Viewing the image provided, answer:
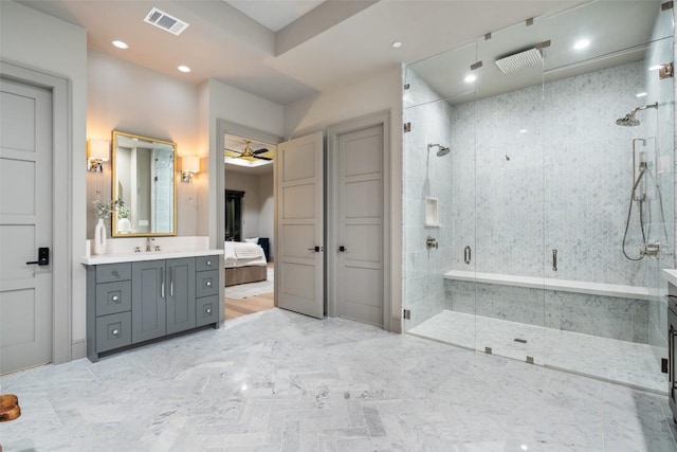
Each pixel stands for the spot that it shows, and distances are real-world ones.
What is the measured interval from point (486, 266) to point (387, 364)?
174cm

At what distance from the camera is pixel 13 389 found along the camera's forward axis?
2270 millimetres

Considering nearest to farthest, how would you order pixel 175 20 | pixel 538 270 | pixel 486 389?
1. pixel 486 389
2. pixel 175 20
3. pixel 538 270

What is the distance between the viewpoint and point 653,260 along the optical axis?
251 centimetres

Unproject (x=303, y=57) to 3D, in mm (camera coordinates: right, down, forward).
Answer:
(-381, -1810, 3377)

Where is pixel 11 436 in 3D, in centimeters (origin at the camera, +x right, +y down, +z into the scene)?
(-184, 118, 176)

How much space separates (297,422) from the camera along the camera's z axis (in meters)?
1.89

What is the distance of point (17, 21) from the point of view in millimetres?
2512

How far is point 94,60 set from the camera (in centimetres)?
316

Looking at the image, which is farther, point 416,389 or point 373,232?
point 373,232

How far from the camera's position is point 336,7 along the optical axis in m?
2.82

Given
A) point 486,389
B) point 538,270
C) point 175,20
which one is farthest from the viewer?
point 538,270

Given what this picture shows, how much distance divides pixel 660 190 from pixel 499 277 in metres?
1.55

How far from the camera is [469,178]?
144 inches

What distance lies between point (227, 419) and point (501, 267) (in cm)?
309

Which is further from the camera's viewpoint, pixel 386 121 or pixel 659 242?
pixel 386 121

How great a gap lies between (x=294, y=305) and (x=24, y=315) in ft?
8.73

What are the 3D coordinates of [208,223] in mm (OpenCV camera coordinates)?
(-1556, -25, 3768)

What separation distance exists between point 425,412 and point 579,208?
8.34 feet

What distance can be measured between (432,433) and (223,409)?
4.27 ft

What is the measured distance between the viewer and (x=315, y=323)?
3.85m

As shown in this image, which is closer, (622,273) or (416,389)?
(416,389)

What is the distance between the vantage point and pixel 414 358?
111 inches
